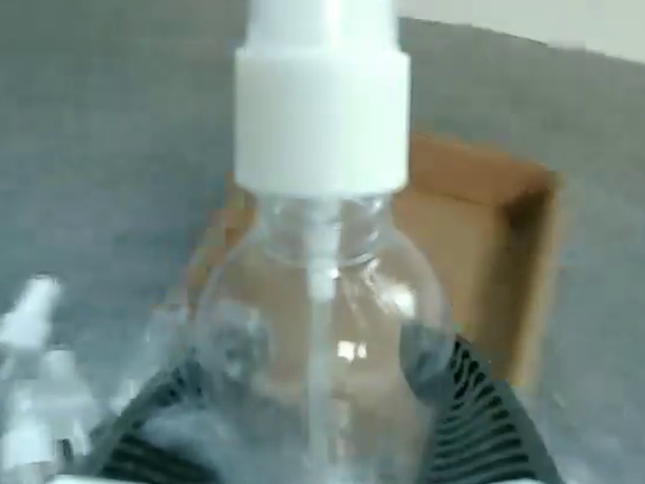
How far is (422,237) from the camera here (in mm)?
289

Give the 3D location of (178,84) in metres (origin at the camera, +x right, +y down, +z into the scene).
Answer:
(-0.098, -0.107, 0.369)

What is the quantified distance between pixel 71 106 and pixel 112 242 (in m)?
0.119

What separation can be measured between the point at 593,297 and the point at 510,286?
0.043 metres

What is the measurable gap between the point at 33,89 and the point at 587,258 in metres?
0.369

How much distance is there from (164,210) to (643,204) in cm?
27.3

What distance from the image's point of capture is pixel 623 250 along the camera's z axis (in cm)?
27.9

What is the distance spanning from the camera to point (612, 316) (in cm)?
26.2

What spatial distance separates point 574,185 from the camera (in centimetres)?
30.2

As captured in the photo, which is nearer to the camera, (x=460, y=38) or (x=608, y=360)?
(x=608, y=360)

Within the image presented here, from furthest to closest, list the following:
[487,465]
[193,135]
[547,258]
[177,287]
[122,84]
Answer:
[122,84] > [193,135] > [177,287] > [547,258] > [487,465]

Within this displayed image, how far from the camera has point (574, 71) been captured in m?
0.348

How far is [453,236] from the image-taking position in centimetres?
28.8

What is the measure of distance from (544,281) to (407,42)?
0.219 meters

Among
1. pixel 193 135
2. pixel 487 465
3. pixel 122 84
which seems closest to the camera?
pixel 487 465

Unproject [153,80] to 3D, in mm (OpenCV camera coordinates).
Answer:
(-116, -111, 372)

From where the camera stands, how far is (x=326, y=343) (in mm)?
83

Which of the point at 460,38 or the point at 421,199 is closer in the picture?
the point at 421,199

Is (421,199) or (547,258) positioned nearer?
(547,258)

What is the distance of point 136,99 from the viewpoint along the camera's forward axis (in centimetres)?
36.4

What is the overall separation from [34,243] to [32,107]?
0.366ft

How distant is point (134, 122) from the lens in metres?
0.353

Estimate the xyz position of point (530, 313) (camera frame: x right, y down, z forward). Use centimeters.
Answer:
(8.8, 3.0, 22.3)
